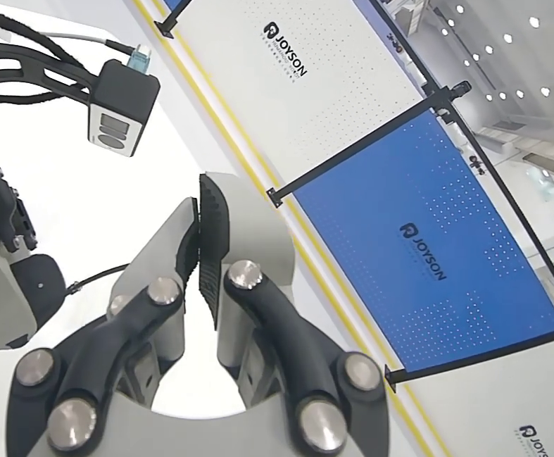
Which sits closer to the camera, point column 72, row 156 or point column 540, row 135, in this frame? Point column 72, row 156
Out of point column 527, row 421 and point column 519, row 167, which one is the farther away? Point column 519, row 167
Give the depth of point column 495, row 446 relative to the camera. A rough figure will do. Roughly 2.5 m
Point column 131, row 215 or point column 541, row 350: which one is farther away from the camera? Point column 541, row 350
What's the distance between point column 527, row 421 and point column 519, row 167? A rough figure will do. Roughly 4.2 m
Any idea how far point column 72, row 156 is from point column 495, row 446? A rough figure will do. Roughly 3.0 m
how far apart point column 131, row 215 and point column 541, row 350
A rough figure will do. Roughly 2.5 m
